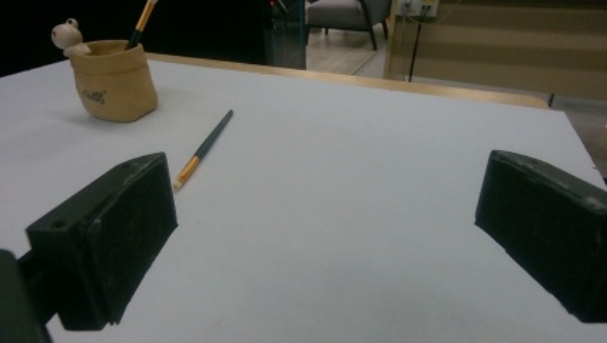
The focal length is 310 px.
[request] Would you mind estimating how wide the tan cup at pixel (115, 86) is?
[reply] The tan cup at pixel (115, 86): about 81 millimeters.
[request] What's the z-distance of the tan cup at pixel (115, 86) from the camera?
[reply] That's 337 millimeters.
